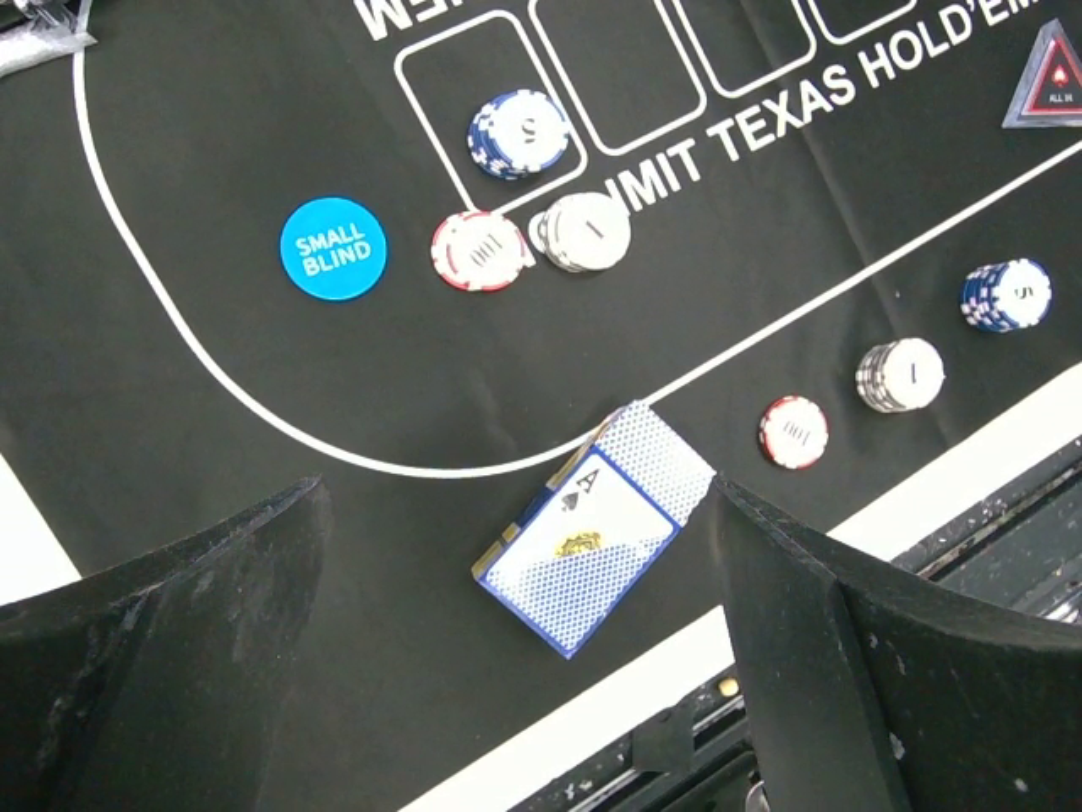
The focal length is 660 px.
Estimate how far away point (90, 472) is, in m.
0.307
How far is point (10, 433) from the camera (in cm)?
30.0
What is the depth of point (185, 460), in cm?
31.6
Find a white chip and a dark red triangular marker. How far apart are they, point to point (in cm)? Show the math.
White chip: at (795, 432), depth ~ 37.6 cm
Dark red triangular marker: at (1045, 100), depth ~ 40.7 cm
Gap in the image plane ~ 26.6 cm
Depth gap = 40.7 - 37.6 = 3.1 cm
Total distance = sqrt(gap in the image plane**2 + depth gap**2) = sqrt(26.6**2 + 3.1**2) = 26.8 cm
